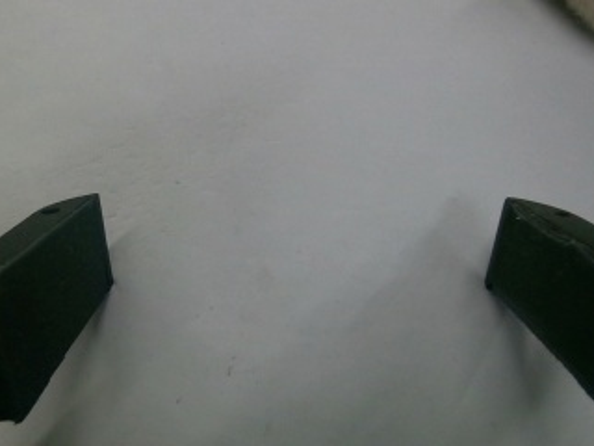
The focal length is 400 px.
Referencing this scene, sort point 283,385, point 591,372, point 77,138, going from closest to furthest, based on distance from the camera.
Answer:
point 591,372 → point 283,385 → point 77,138

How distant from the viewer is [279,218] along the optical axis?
0.104 metres

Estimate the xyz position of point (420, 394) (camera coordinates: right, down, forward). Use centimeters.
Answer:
(2.7, 3.7, 8.9)

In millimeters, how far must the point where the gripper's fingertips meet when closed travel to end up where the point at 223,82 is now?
53

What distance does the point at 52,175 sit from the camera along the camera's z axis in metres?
0.104

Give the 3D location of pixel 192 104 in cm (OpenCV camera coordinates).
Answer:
(-3.1, -3.5, 11.7)

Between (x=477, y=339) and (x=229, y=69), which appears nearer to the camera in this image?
(x=477, y=339)

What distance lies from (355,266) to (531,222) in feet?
0.128

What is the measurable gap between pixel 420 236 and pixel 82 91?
10.5 centimetres

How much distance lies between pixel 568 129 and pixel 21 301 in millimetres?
147

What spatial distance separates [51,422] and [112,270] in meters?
0.034

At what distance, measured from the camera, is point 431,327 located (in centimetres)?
9.6

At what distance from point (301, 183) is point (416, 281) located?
0.127ft

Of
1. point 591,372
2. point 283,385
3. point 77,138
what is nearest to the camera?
point 591,372

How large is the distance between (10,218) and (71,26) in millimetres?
69

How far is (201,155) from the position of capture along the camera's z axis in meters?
0.111

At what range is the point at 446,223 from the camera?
0.108 m

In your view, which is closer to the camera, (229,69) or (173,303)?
(173,303)

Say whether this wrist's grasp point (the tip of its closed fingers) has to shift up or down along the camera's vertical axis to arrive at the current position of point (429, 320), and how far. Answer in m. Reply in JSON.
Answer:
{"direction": "down", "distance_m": 0.021}

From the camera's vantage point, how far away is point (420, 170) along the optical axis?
0.115m

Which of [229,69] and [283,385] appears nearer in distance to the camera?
[283,385]

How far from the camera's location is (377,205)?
0.108 metres

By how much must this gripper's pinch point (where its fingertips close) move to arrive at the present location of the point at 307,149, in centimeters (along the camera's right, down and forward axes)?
(0.0, -2.3, 0.2)

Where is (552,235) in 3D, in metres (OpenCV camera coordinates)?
(0.045, 0.002, 0.073)

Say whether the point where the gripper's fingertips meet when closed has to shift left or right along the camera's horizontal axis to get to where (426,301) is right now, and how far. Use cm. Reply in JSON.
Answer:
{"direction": "right", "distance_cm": 2.8}

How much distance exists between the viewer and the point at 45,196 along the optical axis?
0.101 metres

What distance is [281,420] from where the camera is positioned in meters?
0.084
